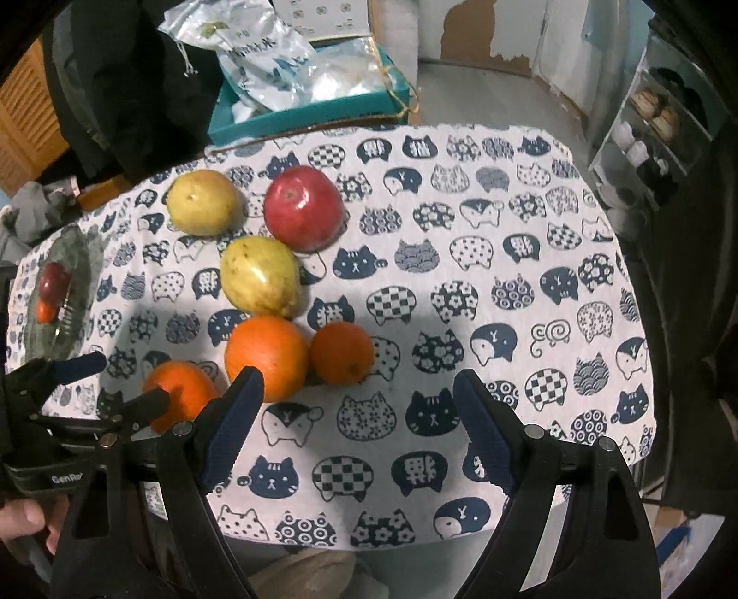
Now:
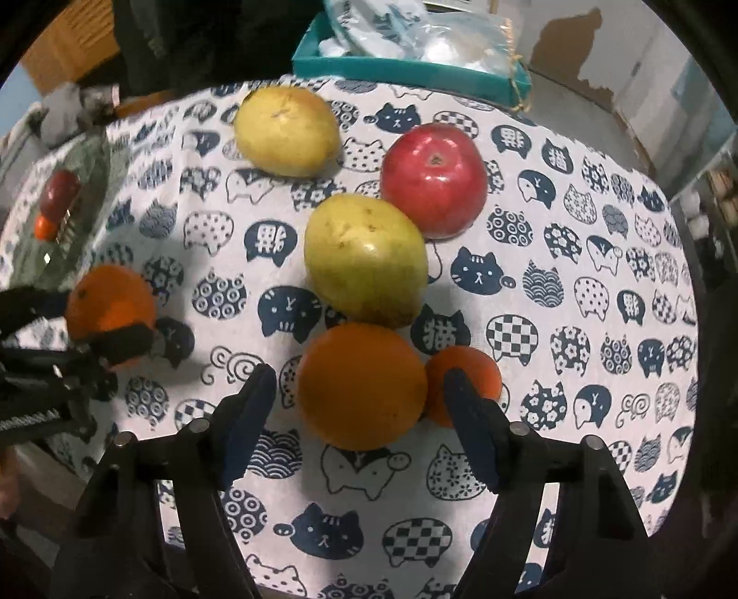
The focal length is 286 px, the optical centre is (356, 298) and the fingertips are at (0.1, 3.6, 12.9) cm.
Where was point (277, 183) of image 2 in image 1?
[206, 241]
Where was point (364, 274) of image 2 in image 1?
[250, 286]
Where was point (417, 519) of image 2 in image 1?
[336, 457]
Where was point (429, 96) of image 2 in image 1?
[304, 139]
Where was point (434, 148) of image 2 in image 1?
[287, 187]
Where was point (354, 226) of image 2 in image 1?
[237, 257]
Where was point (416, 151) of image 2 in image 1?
[277, 194]
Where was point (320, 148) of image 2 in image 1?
[222, 211]
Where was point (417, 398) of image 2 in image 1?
[301, 364]
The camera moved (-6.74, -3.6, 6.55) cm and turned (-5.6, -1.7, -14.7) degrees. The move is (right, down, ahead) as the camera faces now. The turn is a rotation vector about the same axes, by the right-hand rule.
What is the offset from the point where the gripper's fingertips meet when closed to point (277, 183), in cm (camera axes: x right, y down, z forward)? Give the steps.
Same point in image 1: (206, 241)
Lens distortion: too large to triangulate
Depth ≈ 20.1 cm
Right of the camera ≈ -6.1 cm
Down from the camera ≈ -8.8 cm
Offset = (right, down, depth) - fingertips = (-6.1, -8.8, 20.1) - (0.1, 3.6, 12.9) = (-6.2, -12.4, 7.2) cm
If I closed now, would that point be between the fingertips? no
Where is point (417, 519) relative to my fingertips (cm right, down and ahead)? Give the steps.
Same point in image 1: (336, 457)
Lens distortion: too large to triangulate
Depth ≈ 12.1 cm
Right of the camera ≈ 3.4 cm
Down from the camera ≈ 12.4 cm
Offset = (right, down, depth) - fingertips = (3.4, 12.4, 12.1) - (0.1, 3.6, 12.9) = (3.3, 8.8, -0.8) cm
If I closed now, would that point be between the fingertips? no
